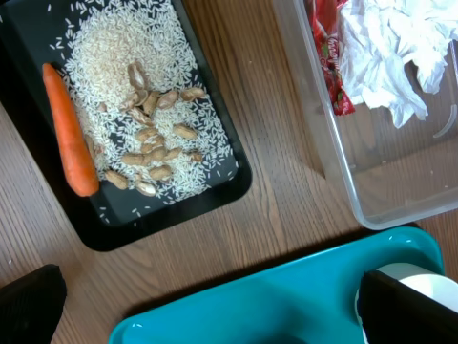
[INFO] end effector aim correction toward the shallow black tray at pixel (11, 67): Left by 197 mm, then up by 33 mm.
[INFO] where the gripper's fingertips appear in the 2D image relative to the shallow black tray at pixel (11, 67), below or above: Below.
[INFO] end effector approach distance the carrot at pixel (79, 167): 209 mm.
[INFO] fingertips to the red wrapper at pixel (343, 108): Right by 119 mm, then up by 1 mm, then forward by 208 mm.
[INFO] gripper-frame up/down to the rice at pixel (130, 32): Up by 63 mm.
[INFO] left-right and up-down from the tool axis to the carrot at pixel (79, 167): Left by 133 mm, then down by 59 mm.
